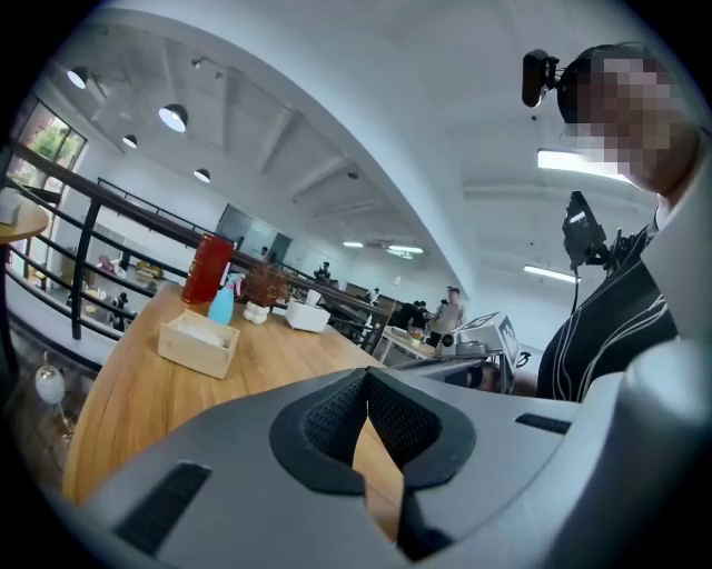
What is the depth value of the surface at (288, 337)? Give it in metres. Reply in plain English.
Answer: The surface at (288, 337) sits 0.71 meters from the camera.
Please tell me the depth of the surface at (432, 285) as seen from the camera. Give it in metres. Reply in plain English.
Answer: The depth of the surface at (432, 285) is 4.97 meters.
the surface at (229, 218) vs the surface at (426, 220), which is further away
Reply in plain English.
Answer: Seen from the camera, of the surface at (229, 218) and the surface at (426, 220) the further one is the surface at (229, 218).
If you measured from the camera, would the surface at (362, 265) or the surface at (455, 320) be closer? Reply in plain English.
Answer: In the depth comparison of the surface at (362, 265) and the surface at (455, 320), the closer one is the surface at (455, 320).
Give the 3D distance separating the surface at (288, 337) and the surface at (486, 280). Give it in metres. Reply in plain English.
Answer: The segment joining the surface at (288, 337) and the surface at (486, 280) has a length of 5.35 meters.
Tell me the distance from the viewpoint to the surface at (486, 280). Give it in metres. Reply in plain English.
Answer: The surface at (486, 280) has a depth from the camera of 4.26 meters.
